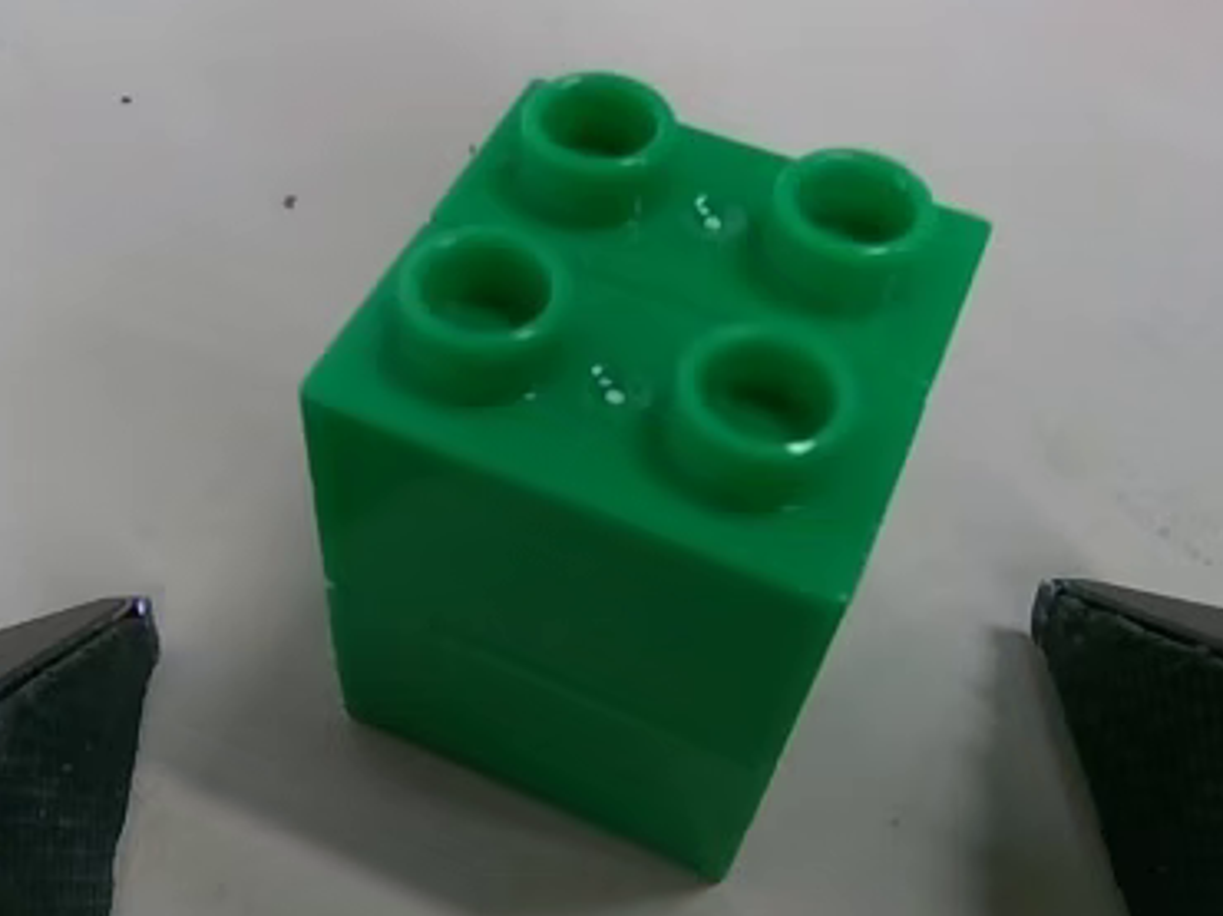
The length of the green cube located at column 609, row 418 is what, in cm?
4.6 cm
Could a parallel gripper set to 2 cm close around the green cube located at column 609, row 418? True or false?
false
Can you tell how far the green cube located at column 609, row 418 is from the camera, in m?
0.072 m
